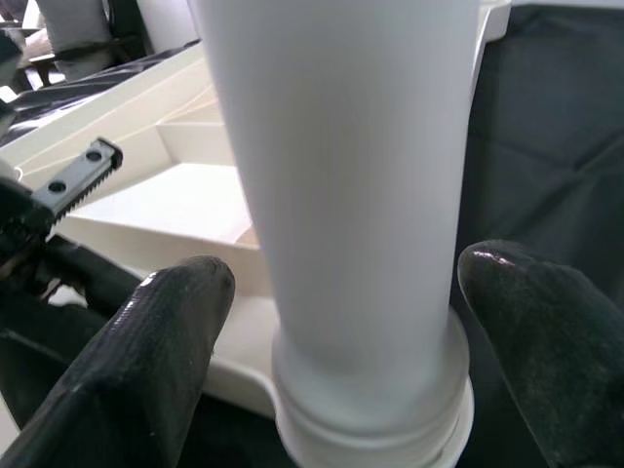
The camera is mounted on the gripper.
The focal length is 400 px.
Prompt: Of pixel 93,275 and pixel 581,450, which has the smaller depth?
Response: Pixel 581,450 is closest.

Prompt: Which sits in front relative to the camera, pixel 100,165 or pixel 410,263?
Response: That would be pixel 410,263.

Prompt: Is pixel 92,264 more remote from the camera than pixel 308,314? Return a boolean.
Response: true

Prompt: Tell me how far into the scene pixel 181,393 sits, measured from the camera. A rough figure will do.
Response: Roughly 67 mm from the viewpoint.

